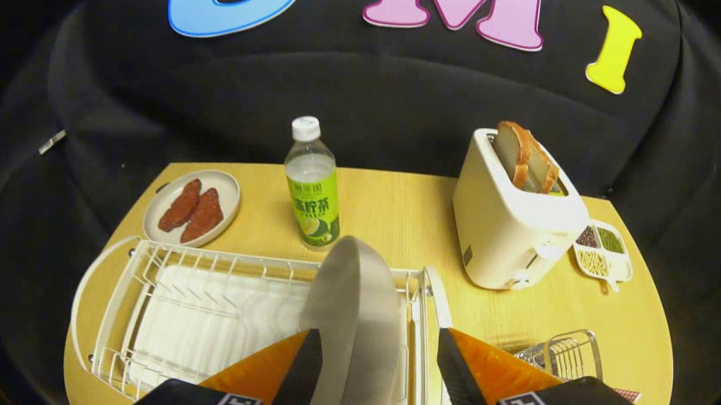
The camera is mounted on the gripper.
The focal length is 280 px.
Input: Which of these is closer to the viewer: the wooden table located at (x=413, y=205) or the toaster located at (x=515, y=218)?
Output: the toaster
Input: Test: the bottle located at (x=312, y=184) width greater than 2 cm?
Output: yes
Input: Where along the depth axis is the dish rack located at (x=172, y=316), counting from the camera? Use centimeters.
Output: 26.6 cm
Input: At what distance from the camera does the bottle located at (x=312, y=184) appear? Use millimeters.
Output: 281 mm
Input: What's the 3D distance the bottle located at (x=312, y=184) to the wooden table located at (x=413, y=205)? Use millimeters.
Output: 209 mm
